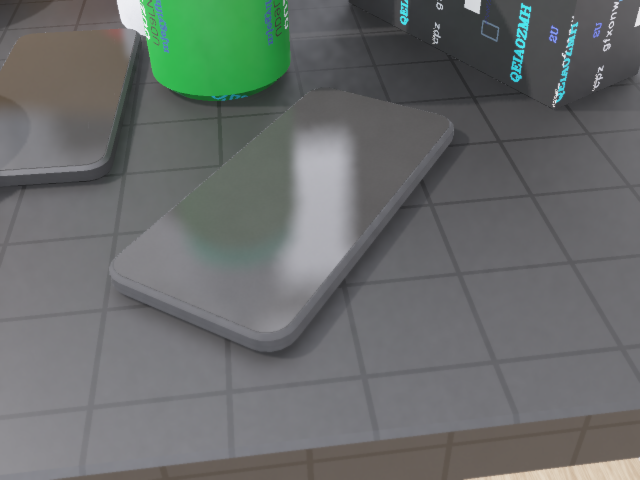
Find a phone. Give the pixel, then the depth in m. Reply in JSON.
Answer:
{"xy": [283, 218], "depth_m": 0.271}

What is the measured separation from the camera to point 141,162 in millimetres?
317

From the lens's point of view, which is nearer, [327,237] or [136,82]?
[327,237]

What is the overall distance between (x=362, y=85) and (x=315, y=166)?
0.09 m

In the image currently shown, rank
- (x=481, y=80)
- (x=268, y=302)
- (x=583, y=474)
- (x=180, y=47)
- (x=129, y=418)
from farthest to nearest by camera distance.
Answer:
(x=583, y=474)
(x=481, y=80)
(x=180, y=47)
(x=268, y=302)
(x=129, y=418)

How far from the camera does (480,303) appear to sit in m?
0.25

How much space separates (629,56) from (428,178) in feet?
0.44

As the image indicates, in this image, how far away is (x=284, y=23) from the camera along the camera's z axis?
353 mm

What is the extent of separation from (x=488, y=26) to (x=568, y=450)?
217 millimetres

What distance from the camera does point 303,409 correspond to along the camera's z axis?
0.702 feet

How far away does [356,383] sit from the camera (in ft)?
0.72

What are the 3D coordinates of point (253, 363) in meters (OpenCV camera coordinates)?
(-0.021, 0.039, 0.228)

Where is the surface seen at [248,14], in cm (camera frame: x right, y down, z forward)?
(-3.2, -10.2, 33.0)

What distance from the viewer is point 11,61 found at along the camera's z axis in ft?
1.24

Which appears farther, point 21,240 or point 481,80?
point 481,80

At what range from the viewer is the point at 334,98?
340 millimetres

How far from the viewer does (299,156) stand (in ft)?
0.99
